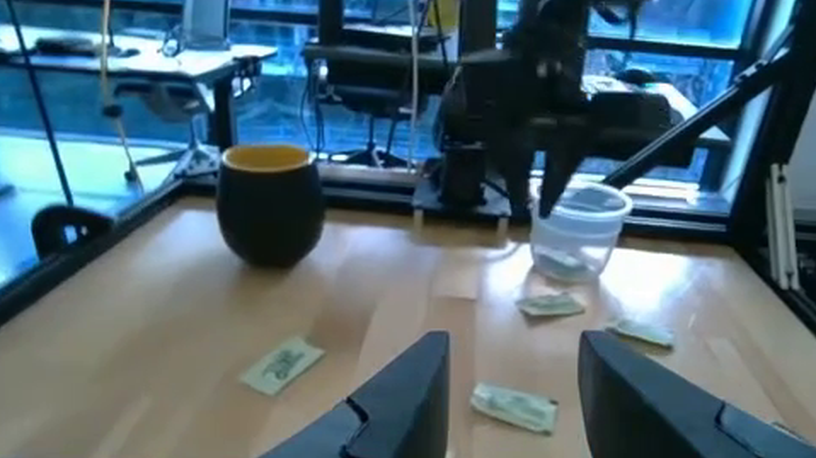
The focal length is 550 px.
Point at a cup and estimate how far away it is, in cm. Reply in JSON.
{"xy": [268, 176], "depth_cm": 50.7}
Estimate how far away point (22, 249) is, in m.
2.266
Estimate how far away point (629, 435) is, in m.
0.080
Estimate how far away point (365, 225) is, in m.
0.675
